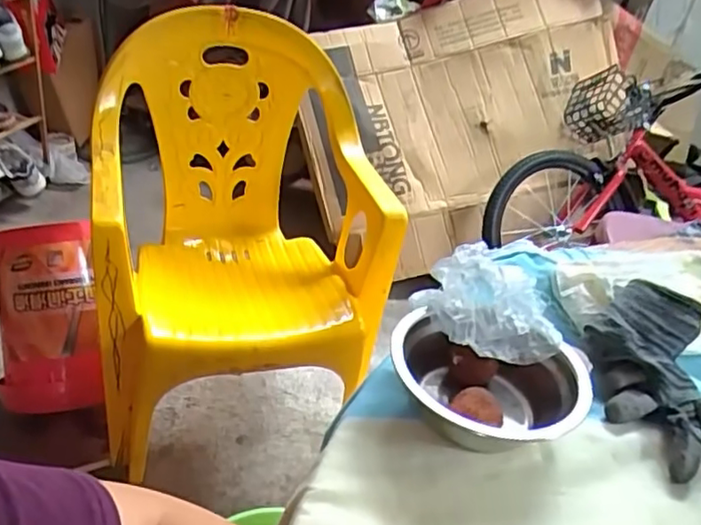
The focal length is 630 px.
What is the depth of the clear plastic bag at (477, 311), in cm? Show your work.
Opposite edges: (432, 268), (557, 353)
Actual span ≈ 11.4 cm
Apparent span = √((557 − 432)² + (353 − 268)²) = 151 px
Depth = focal length × actual span ÷ apparent span = 630 × 11.4 ÷ 151 = 47.6 cm
